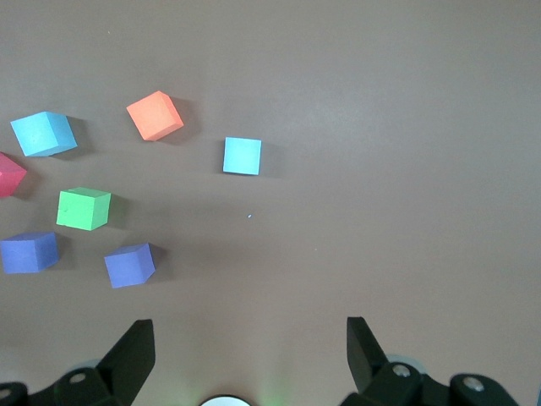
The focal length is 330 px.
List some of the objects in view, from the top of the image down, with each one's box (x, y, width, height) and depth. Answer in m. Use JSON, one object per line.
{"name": "orange cube", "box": [127, 91, 56, 50], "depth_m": 0.541}
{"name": "blue cube", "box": [11, 112, 66, 44], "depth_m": 0.541}
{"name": "blue cube", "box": [223, 137, 39, 38], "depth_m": 0.556}
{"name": "pink cube", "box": [0, 152, 27, 46], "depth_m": 0.572}
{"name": "green cube", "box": [57, 188, 55, 43], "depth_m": 0.560}
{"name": "blue cube", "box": [0, 232, 59, 42], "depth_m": 0.568}
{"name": "blue cube", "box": [105, 243, 51, 45], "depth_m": 0.575}

